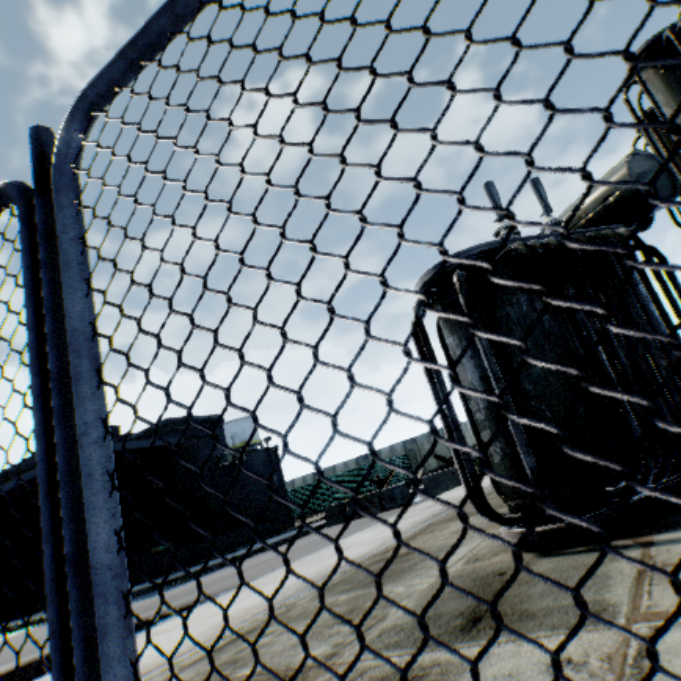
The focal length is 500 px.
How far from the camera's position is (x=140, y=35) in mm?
1187

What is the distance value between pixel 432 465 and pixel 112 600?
4139 centimetres

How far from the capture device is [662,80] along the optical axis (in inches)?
323

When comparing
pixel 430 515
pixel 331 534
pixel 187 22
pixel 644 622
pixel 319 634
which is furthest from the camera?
pixel 331 534

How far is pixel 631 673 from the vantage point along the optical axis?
6.94 ft

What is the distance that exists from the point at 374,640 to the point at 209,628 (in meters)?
3.38

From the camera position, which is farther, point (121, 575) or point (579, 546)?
point (579, 546)

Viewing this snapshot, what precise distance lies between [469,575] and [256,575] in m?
9.24

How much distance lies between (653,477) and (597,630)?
7.74 feet

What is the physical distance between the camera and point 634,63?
607 mm

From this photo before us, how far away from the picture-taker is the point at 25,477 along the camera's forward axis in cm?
2409

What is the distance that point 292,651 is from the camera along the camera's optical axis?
4.11 meters

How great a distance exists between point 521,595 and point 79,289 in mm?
3572

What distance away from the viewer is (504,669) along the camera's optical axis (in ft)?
8.38

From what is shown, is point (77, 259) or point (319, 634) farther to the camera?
point (319, 634)

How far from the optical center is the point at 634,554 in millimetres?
3670

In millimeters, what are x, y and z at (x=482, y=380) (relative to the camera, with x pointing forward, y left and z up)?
(5165, -1472, -392)

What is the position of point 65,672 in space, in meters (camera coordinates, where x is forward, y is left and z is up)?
(1.13, 0.57, -0.69)

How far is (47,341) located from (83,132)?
577mm

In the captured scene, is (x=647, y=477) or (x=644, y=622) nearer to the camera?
(x=644, y=622)

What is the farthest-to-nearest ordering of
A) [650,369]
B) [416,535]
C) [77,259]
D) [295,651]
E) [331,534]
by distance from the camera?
[331,534] > [416,535] > [650,369] > [295,651] > [77,259]

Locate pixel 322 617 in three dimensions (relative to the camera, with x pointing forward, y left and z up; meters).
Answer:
(4.94, 0.16, -2.57)

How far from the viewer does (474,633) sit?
10.4 feet
